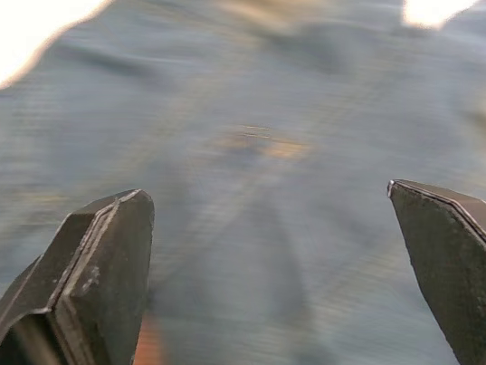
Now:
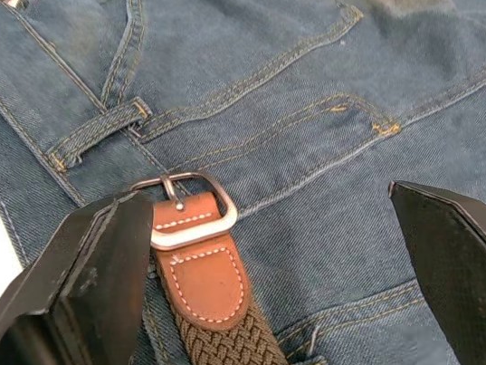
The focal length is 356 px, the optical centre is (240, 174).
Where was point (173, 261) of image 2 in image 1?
hidden
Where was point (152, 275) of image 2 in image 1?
hidden
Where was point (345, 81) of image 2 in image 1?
[246, 112]
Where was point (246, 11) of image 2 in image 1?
[144, 66]
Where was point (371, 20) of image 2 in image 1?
[266, 41]
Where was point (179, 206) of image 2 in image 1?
hidden
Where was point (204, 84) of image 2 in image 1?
[111, 153]
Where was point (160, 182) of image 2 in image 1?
hidden
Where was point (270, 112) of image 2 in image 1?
[176, 164]
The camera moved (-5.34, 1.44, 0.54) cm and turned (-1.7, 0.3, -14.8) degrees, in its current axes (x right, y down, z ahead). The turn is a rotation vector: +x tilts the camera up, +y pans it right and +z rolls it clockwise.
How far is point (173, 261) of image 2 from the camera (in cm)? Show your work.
Match in image 1: hidden, so can't triangulate
Depth ≈ 13.4 cm
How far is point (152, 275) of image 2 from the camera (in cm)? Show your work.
Match in image 1: hidden, so can't triangulate
Depth ≈ 13.7 cm
